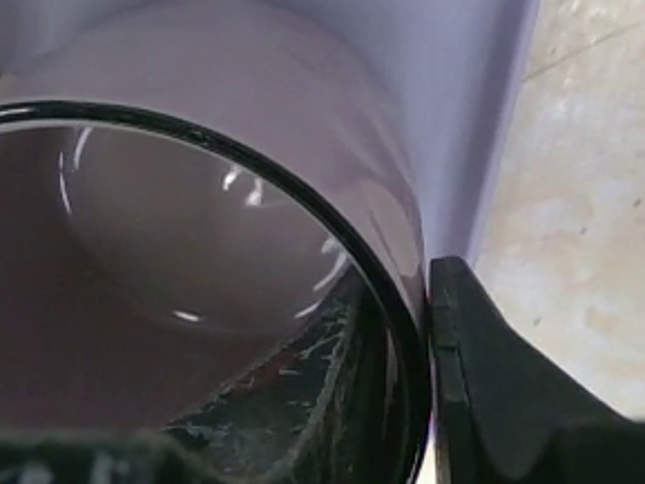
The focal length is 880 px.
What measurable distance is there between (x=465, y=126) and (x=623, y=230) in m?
0.05

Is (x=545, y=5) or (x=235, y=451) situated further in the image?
(x=545, y=5)

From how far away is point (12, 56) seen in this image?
7.67 inches

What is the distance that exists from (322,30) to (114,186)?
0.193 ft

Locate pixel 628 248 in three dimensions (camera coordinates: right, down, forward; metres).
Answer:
(0.076, 0.002, 0.210)

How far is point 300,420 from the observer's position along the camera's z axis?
0.08 m

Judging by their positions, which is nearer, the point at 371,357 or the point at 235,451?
the point at 235,451

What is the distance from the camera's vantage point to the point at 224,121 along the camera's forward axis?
0.12 metres

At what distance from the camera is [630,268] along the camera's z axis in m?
0.21

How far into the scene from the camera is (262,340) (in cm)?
21.4

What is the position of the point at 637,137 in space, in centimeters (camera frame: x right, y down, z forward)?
(7.4, -2.4, 19.7)

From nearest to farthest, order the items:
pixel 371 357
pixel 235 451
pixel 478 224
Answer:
pixel 235 451, pixel 371 357, pixel 478 224

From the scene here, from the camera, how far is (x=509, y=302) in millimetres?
219

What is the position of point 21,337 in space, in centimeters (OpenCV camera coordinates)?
(-5.8, 1.8, 18.1)

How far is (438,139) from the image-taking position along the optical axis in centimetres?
19.6

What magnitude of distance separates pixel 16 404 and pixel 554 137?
0.12 m

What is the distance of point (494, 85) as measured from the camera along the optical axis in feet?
0.62

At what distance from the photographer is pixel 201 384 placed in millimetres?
201

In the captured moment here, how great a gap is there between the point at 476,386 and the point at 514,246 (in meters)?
0.13

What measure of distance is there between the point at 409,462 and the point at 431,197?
8.1 centimetres

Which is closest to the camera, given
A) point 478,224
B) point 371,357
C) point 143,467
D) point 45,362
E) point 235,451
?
point 143,467
